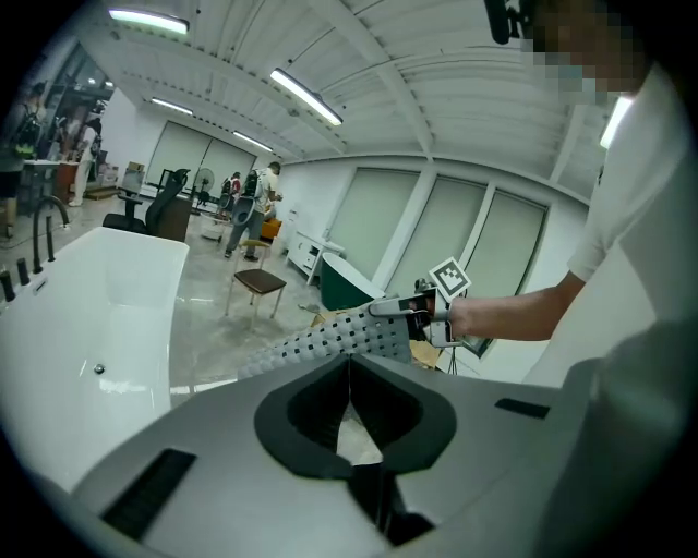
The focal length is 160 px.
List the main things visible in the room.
bathtubs, chairs, people, fan, white cabinet, window blinds
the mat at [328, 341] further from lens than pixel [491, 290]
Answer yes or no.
no
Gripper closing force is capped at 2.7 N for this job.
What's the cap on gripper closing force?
2.7 N
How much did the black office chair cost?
can't tell from the photo
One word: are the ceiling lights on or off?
on
